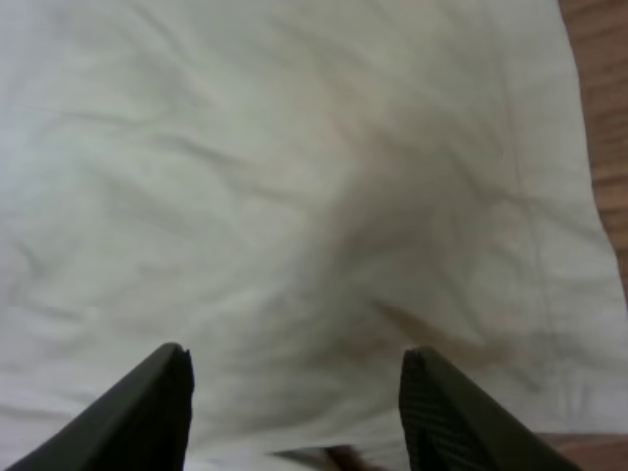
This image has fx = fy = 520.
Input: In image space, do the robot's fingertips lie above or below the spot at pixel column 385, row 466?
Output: In the 2D image, the robot's fingertips are above the spot at pixel column 385, row 466.
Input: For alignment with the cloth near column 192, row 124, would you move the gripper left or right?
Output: For the cloth near column 192, row 124, it's left.
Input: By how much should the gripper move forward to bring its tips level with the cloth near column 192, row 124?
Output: 14.0 cm more.
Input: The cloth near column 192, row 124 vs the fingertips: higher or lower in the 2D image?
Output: The cloth near column 192, row 124 is higher in the 2D image.
